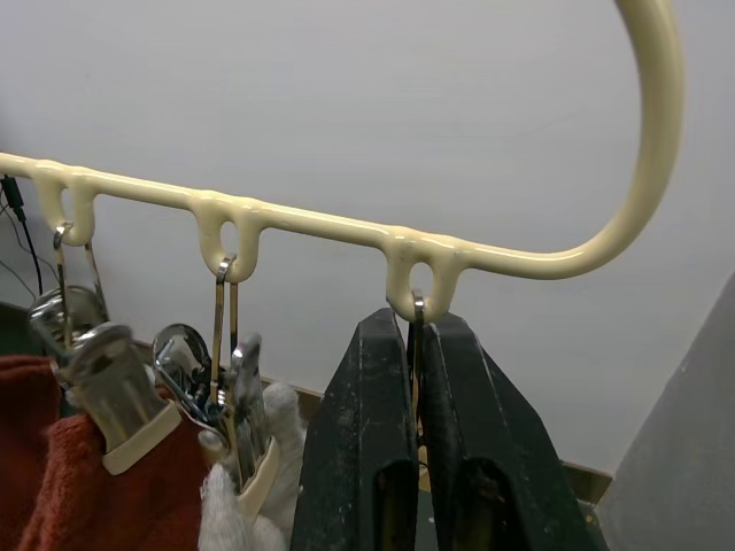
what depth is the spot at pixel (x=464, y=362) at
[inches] Roughly 3.0 inches.
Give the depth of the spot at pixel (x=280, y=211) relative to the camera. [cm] Roughly 9.7 centimetres.
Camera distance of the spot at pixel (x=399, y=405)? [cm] Roughly 6.7 centimetres.
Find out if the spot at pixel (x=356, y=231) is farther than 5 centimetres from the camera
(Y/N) Y.
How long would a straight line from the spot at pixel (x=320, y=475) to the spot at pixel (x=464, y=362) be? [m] Roughly 0.030 metres.
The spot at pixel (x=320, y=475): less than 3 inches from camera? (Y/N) Y.
